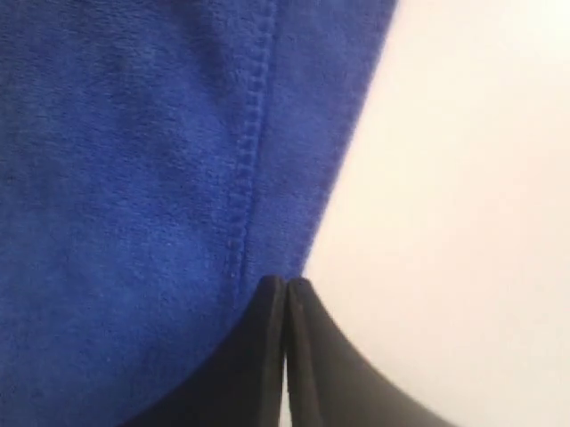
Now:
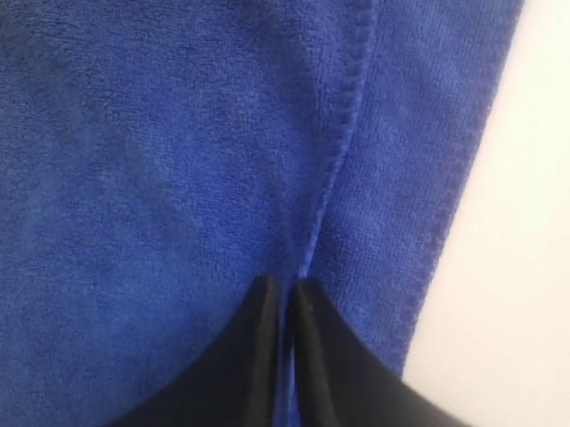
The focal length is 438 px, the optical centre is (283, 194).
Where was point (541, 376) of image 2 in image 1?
[405, 322]
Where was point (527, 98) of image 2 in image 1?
[399, 76]
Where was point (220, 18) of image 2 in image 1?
out of view
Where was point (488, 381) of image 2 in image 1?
[361, 327]
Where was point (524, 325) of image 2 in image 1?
[391, 277]
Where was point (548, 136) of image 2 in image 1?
[415, 111]
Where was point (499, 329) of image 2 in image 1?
[371, 281]
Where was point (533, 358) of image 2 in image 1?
[399, 305]
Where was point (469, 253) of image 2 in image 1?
[348, 214]
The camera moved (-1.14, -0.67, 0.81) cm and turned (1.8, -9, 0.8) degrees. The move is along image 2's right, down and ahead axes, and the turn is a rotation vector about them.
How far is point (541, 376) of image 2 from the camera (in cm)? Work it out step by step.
In image 1: (405, 322)
Lens distortion: small
Without the rotation = (405, 322) rotated by (-1.8, 9, -0.8) degrees = (487, 343)
Disparity in x = 487 - 541 = -54 px
Pixels from centre = 487 - 283 = 204 px
Depth = (focal length × move right - pixels from centre × move ahead) / disparity = (438 × (-1.14) - 204 × 0.81) / (-54) = (-499.32 - 165.24) / (-54) = -664.56 / (-54) = 12.3 cm
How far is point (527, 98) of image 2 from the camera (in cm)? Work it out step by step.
In image 1: (399, 76)
Lens distortion: small
Without the rotation = (399, 76) rotated by (-1.8, 9, -0.8) degrees = (473, 82)
Disparity in x = 473 - 527 = -54 px
Pixels from centre = 473 - 283 = 190 px
Depth = (focal length × move right - pixels from centre × move ahead) / disparity = (438 × (-1.14) - 190 × 0.81) / (-54) = (-499.32 - 153.9) / (-54) = -653.22 / (-54) = 12.1 cm
